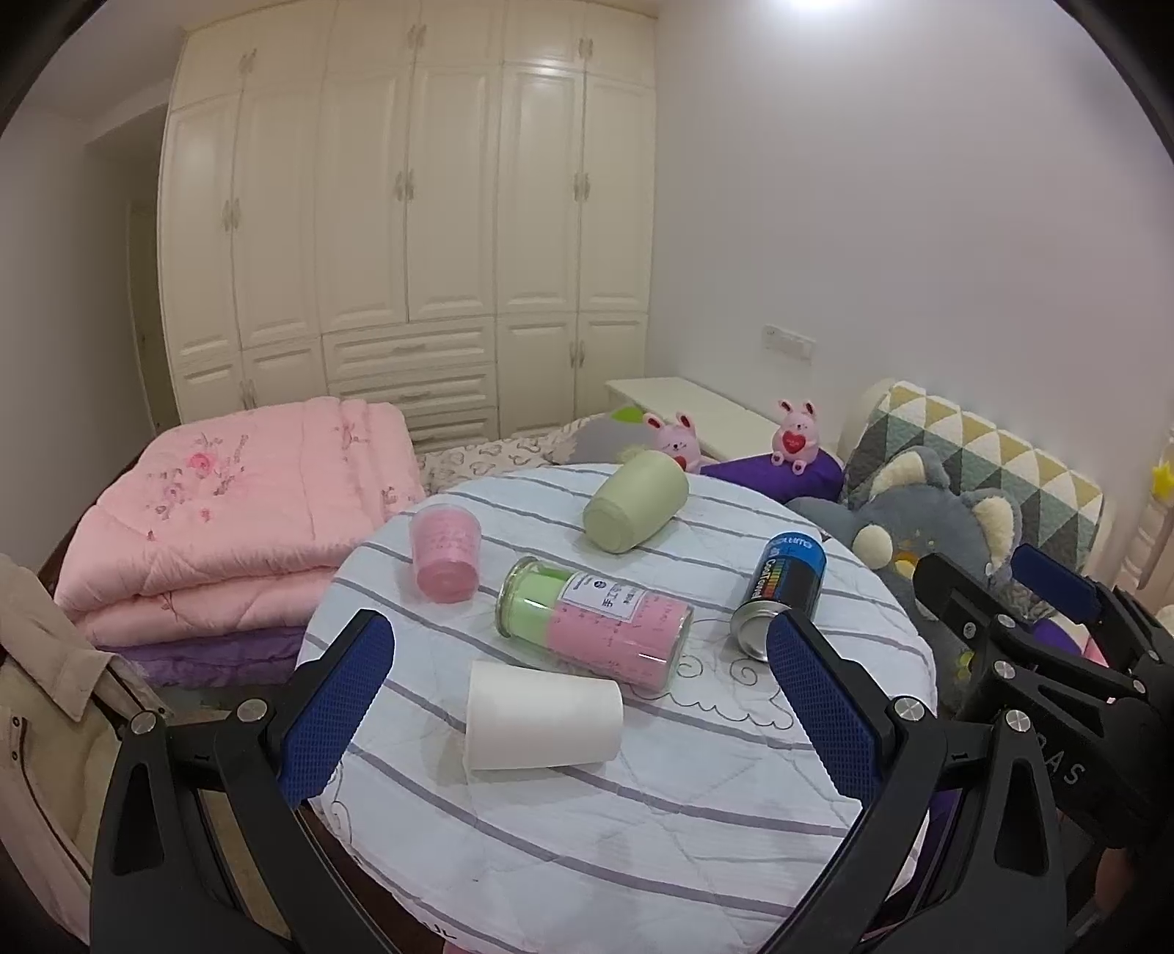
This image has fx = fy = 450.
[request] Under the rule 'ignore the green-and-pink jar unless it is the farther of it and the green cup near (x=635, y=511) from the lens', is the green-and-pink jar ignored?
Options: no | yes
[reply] yes
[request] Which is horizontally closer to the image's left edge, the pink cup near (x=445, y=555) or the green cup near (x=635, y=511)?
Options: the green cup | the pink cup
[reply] the pink cup
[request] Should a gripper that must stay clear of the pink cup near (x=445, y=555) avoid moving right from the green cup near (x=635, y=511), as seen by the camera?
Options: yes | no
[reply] no
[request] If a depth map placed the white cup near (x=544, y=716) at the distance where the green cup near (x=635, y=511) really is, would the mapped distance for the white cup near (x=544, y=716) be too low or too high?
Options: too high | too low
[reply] too high
